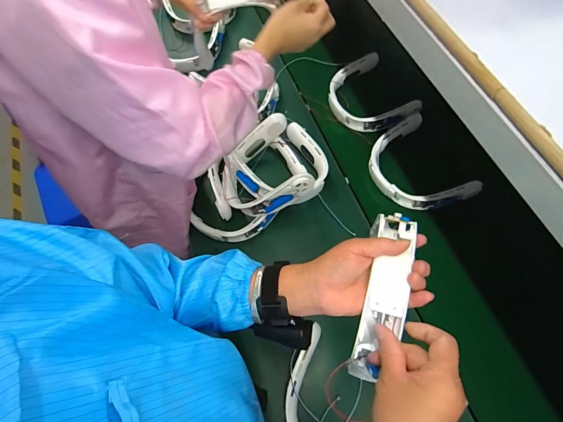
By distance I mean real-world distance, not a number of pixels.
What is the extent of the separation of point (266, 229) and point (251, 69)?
0.36 meters

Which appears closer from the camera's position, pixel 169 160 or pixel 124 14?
pixel 124 14

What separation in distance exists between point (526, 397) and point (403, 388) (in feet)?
1.86

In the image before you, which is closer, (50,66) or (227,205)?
(50,66)

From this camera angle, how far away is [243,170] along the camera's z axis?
729mm

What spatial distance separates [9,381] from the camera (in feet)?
0.54

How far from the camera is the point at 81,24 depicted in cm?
31.1

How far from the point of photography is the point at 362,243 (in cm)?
35.5

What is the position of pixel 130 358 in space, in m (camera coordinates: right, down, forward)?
(-0.110, 0.108, 0.240)

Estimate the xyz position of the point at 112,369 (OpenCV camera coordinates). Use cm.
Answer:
(-11.5, 10.9, 22.5)

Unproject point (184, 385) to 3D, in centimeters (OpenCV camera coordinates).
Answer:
(-8.1, 14.7, 27.6)

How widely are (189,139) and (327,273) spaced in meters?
0.26

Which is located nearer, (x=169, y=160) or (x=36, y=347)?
(x=36, y=347)

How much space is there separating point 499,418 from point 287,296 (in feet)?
1.96

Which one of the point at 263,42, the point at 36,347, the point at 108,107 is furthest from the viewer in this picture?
the point at 263,42

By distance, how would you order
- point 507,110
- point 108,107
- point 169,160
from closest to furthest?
point 507,110, point 108,107, point 169,160

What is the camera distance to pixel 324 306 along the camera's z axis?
360 mm

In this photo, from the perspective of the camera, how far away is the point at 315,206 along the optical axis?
29.73 inches

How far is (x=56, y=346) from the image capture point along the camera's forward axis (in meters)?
0.20

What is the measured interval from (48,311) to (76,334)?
2.3 cm

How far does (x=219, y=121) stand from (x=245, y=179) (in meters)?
0.24

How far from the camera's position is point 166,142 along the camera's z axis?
44.1 cm

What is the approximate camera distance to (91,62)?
1.088 ft
